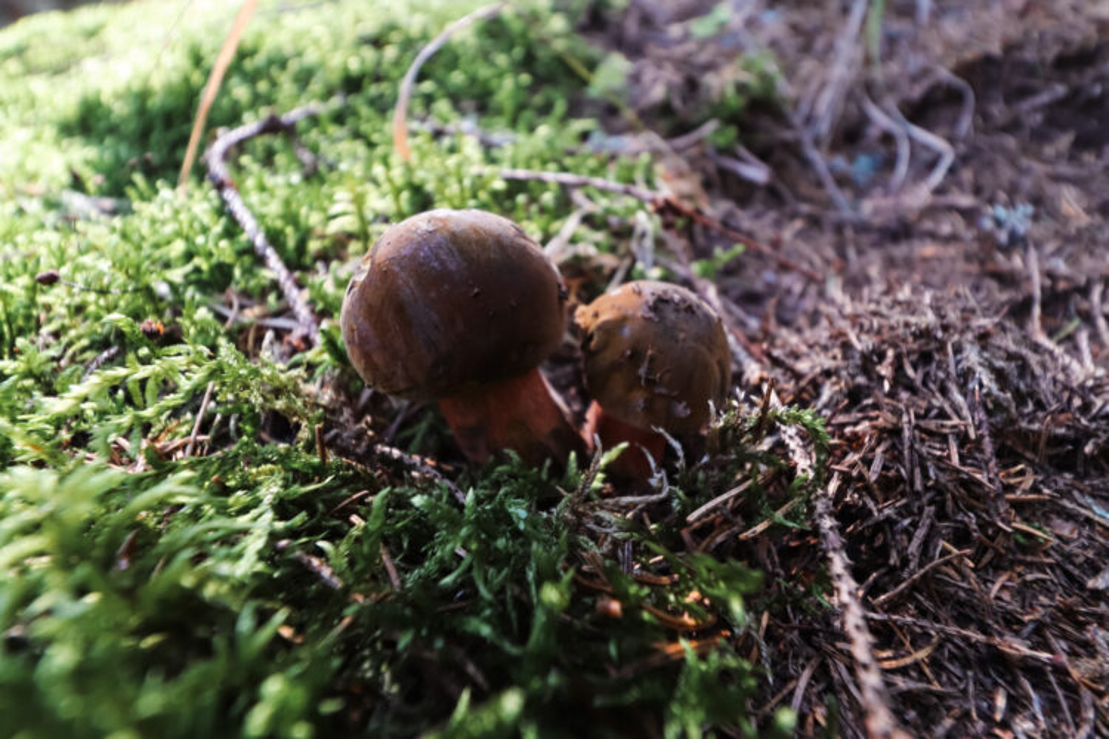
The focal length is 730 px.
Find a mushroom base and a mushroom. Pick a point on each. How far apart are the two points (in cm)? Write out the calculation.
Mushroom base: at (512, 420), depth ≈ 16.3 cm
Mushroom: at (465, 328), depth ≈ 14.2 cm
Offset across the image ≈ 2.1 cm
Depth offset = 16.3 - 14.2 = 2.1 cm
Straight-line distance = √(offset across the image² + depth offset²) = √(2.1² + 2.1²) = 3.0 cm
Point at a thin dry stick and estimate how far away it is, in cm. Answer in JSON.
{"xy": [249, 218], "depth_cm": 19.3}
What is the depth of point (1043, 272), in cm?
21.6
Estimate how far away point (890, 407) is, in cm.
16.3
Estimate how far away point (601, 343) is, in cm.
15.8
